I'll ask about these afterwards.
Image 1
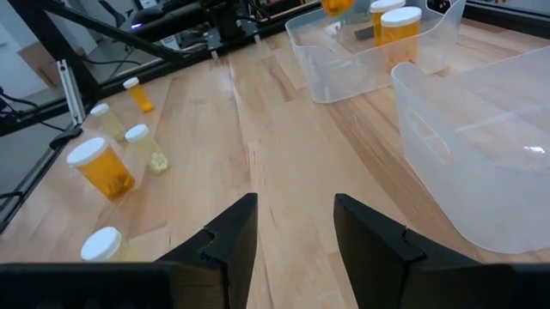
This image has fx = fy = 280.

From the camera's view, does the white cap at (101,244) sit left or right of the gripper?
left

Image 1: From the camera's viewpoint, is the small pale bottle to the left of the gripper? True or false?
True

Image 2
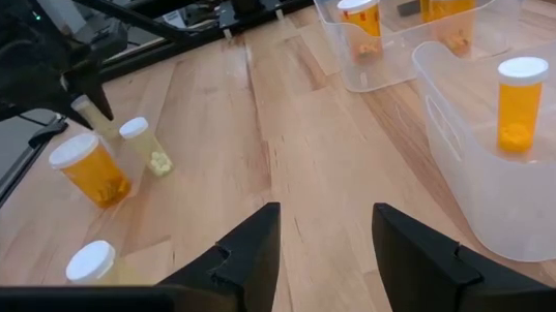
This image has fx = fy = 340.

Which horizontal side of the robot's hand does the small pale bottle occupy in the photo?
left

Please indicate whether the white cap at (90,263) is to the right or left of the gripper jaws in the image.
left

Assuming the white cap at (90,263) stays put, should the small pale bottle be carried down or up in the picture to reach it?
down

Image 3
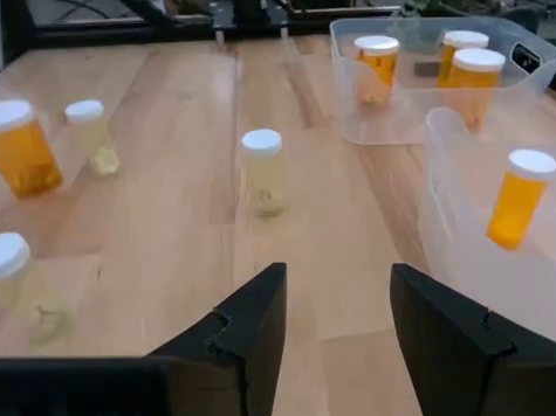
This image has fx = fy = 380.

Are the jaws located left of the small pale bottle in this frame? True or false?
False

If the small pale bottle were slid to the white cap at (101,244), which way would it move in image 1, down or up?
down

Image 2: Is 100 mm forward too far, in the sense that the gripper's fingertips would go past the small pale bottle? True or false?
False

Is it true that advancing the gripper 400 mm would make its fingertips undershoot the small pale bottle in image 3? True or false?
False

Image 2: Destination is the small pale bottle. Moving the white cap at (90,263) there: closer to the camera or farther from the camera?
farther

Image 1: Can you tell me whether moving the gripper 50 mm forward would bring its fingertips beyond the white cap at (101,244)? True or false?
False

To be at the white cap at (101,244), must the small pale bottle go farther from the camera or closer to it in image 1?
closer

